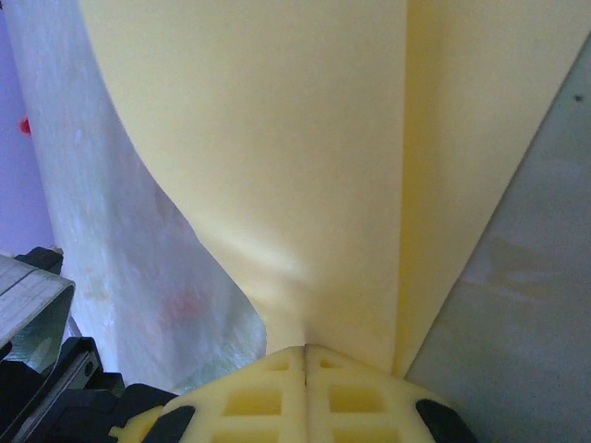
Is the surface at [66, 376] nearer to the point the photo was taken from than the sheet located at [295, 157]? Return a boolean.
false

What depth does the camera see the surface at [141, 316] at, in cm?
The camera is 22.7 cm from the surface at [141, 316].

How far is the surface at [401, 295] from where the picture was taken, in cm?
7.0 cm or so.

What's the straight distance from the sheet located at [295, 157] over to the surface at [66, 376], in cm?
Just about 13.4 cm.

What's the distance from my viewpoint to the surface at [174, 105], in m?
Looks like 0.122 m.

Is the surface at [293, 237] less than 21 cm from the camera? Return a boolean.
true

